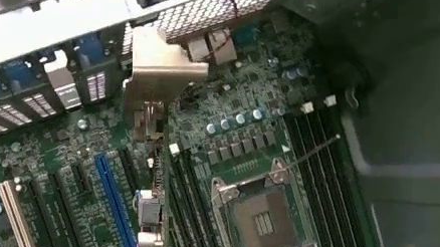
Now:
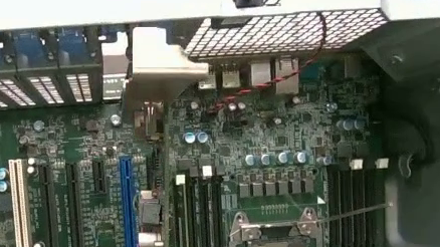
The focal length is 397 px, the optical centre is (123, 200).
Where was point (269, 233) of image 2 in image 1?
[246, 189]
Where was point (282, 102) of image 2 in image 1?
[228, 69]
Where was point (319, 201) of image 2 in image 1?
[285, 149]
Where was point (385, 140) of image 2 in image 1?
[329, 78]
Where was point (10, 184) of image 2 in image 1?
[4, 205]
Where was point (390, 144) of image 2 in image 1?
[334, 81]
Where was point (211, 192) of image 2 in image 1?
[184, 166]
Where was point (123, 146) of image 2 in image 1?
[94, 145]
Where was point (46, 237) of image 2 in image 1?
[48, 244]
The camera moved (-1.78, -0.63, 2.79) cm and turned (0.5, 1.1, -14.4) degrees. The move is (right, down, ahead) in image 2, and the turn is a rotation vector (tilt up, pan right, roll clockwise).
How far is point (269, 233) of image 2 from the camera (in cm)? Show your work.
In image 1: (246, 189)
Lens distortion: small
Without the rotation = (246, 189) rotated by (-0.5, -1.1, 14.4) degrees = (236, 222)
Parallax in x = 236 - 269 = -33 px
Pixels from centre = 236 - 123 = 113 px
Depth = (focal length · move right - pixels from centre · move ahead) / parallax = (397 · (-1.78) - 113 · 2.79) / (-33) = (-706.66 - 315.27) / (-33) = -1021.93 / (-33) = 31.0 cm
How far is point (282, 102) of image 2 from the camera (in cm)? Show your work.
In image 1: (228, 69)
Lens distortion: small
Without the rotation = (228, 69) rotated by (-0.5, -1.1, 14.4) degrees = (248, 103)
Parallax in x = 248 - 282 = -34 px
Pixels from centre = 248 - 123 = 125 px
Depth = (focal length · move right - pixels from centre · move ahead) / parallax = (397 · (-1.78) - 125 · 2.79) / (-34) = (-706.66 - 348.75) / (-34) = -1055.41 / (-34) = 31.0 cm
